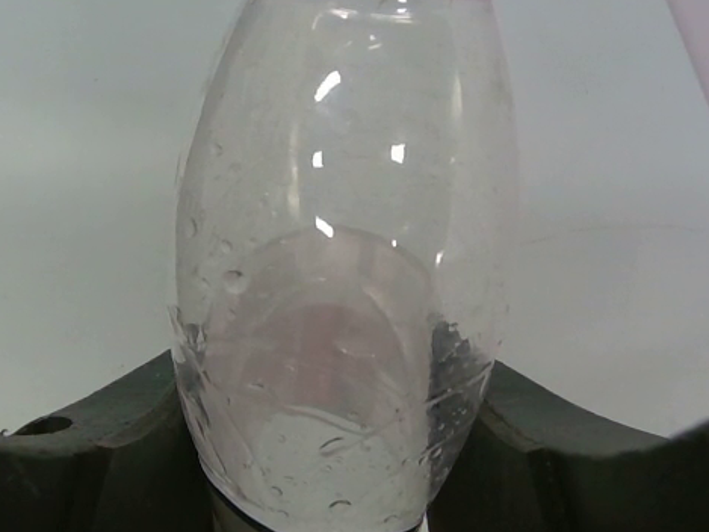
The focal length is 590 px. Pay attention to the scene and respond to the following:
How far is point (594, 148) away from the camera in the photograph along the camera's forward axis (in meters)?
0.49

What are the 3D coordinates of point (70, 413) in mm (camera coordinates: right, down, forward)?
(-40, 21, 81)

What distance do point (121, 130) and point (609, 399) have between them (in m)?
0.34

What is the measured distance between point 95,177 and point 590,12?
0.49m

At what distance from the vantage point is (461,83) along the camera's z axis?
0.42 meters

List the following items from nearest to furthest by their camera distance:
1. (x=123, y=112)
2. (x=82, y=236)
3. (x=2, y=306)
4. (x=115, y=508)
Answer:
(x=115, y=508) → (x=2, y=306) → (x=82, y=236) → (x=123, y=112)

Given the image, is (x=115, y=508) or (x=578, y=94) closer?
(x=115, y=508)

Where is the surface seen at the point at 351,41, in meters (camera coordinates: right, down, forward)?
(-0.002, -0.146, 0.379)

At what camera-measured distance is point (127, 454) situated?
6.4 centimetres

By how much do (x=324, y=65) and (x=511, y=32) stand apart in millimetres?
203

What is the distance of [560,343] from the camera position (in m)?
0.40

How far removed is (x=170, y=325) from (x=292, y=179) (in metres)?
0.12

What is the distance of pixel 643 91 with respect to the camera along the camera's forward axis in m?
0.56

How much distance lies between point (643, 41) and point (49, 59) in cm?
55.4

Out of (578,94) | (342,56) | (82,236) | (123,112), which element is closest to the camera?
(82,236)

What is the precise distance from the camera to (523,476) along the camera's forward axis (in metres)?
0.06

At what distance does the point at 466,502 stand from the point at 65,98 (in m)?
0.28

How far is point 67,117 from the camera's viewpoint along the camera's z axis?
0.915 ft

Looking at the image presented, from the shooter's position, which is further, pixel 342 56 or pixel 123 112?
pixel 342 56

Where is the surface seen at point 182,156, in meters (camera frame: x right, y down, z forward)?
(-0.091, -0.058, 0.307)

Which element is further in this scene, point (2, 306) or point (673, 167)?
point (673, 167)

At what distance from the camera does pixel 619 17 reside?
58.6cm

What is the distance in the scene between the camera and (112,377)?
0.830 feet
